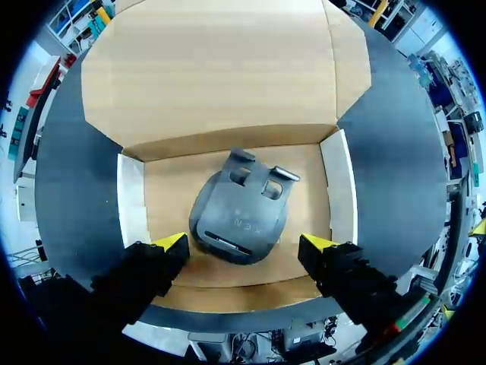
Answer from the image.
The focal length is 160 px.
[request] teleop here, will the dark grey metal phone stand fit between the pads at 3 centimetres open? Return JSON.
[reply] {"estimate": false}
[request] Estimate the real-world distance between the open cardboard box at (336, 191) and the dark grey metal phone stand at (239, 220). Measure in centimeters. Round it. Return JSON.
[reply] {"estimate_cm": 9}
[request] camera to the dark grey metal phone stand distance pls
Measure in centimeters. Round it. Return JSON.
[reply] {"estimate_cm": 12}
